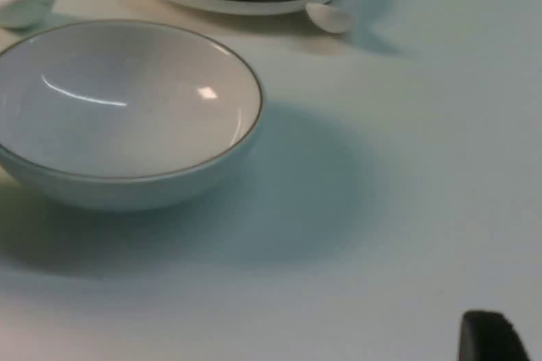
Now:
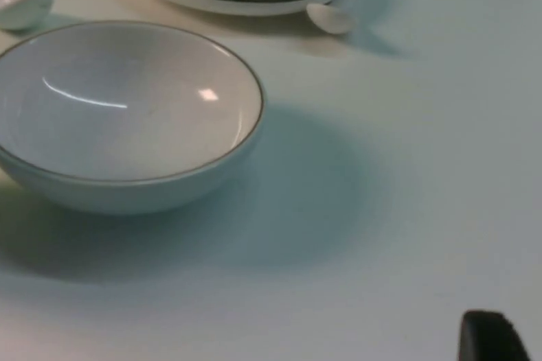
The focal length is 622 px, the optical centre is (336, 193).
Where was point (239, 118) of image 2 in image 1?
[238, 116]
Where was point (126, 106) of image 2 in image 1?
[125, 104]
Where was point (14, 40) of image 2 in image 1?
[15, 38]
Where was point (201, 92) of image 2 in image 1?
[200, 91]
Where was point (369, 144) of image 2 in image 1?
[368, 143]
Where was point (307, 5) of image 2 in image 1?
[306, 4]
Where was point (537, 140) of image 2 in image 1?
[536, 139]
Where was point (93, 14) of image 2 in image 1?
[93, 13]
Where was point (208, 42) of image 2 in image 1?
[208, 41]
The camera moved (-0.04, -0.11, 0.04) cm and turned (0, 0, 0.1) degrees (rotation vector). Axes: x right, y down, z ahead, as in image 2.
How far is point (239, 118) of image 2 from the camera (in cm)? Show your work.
Same point in image 1: (238, 116)
Lens distortion: small
With the camera's turn undone = (238, 116) rotated by (0, 0, -0.1) degrees = (238, 116)
Shift in y = 116 - 118 = -2 px, too small to triangulate
Depth ≈ 31.6 cm
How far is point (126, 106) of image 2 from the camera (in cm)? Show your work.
Same point in image 1: (125, 104)
Lens distortion: small
With the camera's turn undone = (125, 104) rotated by (0, 0, -0.1) degrees = (125, 104)
Shift in y = 104 - 106 = -2 px, too small to triangulate
Depth ≈ 34.7 cm
